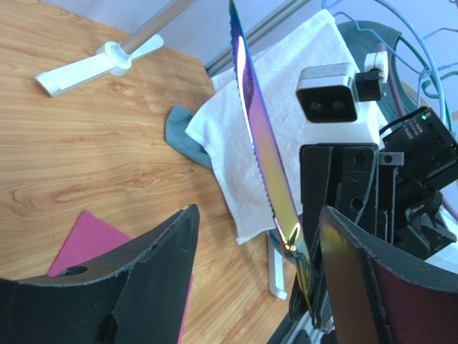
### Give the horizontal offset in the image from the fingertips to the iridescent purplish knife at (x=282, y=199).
1.1 centimetres right

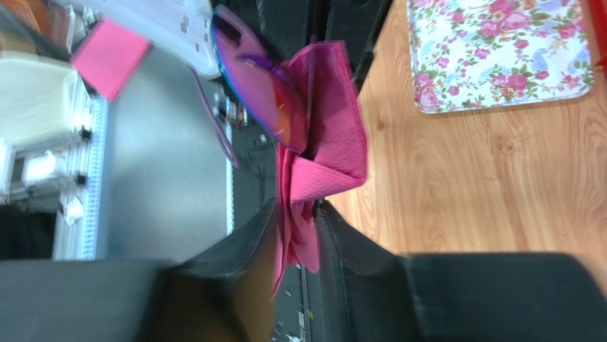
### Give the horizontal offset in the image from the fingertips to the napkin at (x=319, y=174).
0.9 centimetres right

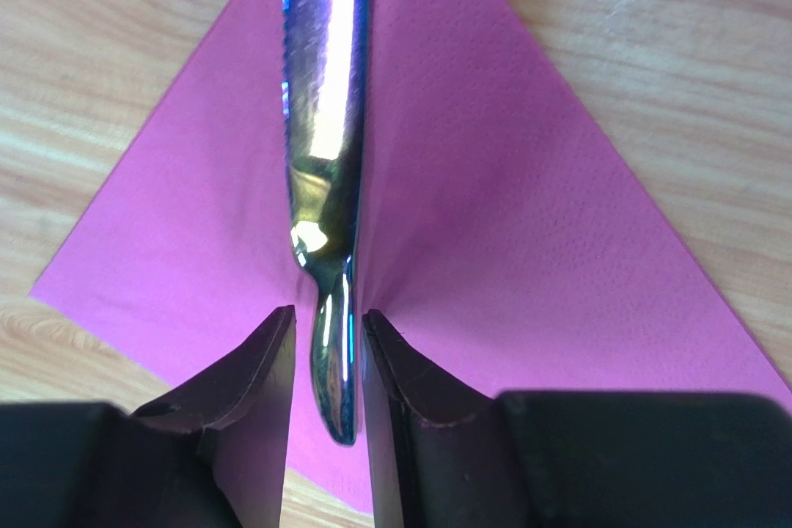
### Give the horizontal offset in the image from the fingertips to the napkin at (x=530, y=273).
5.5 centimetres right

